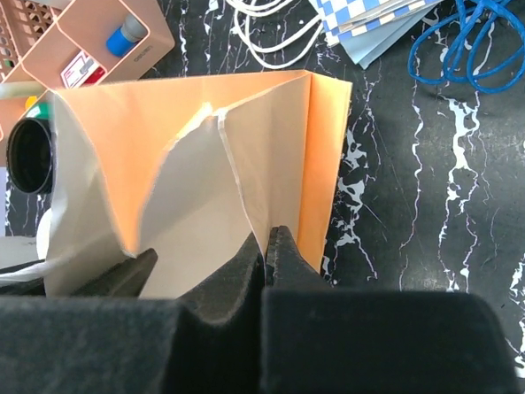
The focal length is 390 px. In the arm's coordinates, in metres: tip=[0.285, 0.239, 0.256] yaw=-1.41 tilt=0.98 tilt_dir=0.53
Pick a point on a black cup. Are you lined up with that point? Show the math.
Black cup: at (29, 142)
Going straight down, the gripper lands at: (398, 210)
Offset right in the image ≈ -0.419 m
Offset up in the image ≈ 0.081 m
Image right, in the arm's axes = (cos(yaw), sin(yaw)) = (cos(-1.41), sin(-1.41)) = (0.160, -0.987)
Image up, in the arm's axes = (-sin(yaw), cos(yaw)) = (0.987, 0.160)
Move = offset right × image right + offset up × image up = -0.419 × (0.160, -0.987) + 0.081 × (0.987, 0.160) = (0.013, 0.427) m
New position = tip + move = (0.285, 0.239) + (0.013, 0.427) = (0.298, 0.666) m
Length of the move = √(0.013² + 0.427²) = 0.427 m
Lined up (within 0.02 m)? 0.427 ≥ 0.02, so no
